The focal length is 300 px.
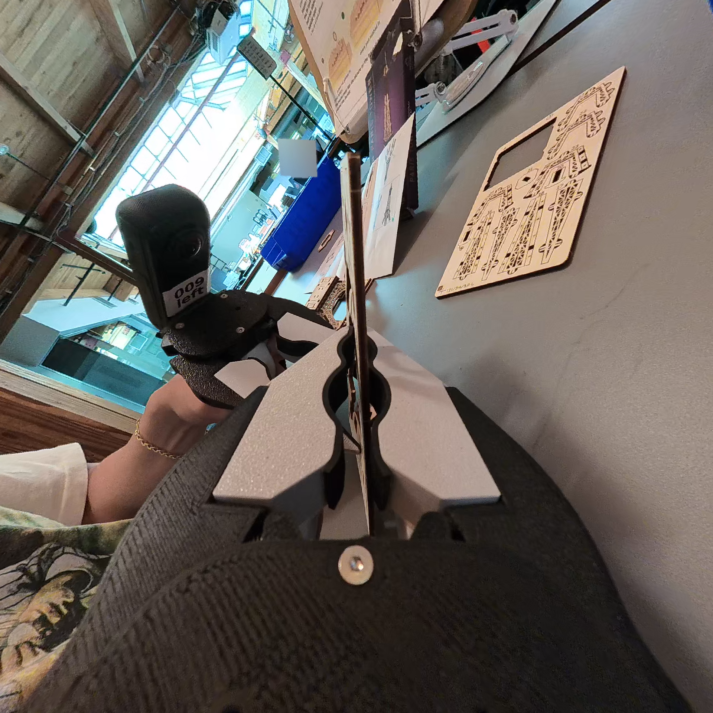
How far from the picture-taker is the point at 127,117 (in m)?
4.23

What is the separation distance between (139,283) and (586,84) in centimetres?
34.5

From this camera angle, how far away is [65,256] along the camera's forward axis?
4.50m

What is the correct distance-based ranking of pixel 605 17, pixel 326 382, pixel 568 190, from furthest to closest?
pixel 605 17 → pixel 568 190 → pixel 326 382

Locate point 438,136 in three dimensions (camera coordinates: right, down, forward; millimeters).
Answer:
(125, -334, 454)

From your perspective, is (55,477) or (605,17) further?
(55,477)

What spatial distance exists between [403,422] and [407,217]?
0.34 metres

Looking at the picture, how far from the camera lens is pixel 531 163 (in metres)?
0.22

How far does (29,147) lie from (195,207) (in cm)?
558.9

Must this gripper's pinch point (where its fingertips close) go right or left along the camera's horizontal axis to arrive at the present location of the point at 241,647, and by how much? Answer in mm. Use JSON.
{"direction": "left", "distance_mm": 16}

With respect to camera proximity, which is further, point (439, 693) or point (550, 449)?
point (550, 449)

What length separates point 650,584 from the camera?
7.8cm

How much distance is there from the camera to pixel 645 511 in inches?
3.37

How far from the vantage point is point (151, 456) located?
10.85 inches

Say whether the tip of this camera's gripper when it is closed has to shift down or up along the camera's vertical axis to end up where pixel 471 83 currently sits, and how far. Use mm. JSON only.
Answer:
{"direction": "up", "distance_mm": 376}

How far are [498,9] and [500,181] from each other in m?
2.32

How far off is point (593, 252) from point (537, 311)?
3.6cm

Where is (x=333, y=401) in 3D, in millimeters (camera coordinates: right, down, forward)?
(-8, 15, 102)

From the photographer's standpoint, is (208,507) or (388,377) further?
(388,377)

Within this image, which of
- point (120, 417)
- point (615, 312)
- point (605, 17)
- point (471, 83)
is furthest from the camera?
point (120, 417)

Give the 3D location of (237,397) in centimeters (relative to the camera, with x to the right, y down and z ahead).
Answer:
(-7.2, 2.5, 18.0)

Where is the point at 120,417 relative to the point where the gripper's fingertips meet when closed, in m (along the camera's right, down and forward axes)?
(-0.745, 0.206, 0.793)

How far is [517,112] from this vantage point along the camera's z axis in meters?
0.28

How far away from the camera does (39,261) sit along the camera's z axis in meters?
4.15

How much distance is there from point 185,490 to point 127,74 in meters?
5.84

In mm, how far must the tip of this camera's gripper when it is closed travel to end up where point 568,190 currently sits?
150

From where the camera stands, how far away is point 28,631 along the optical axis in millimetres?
205
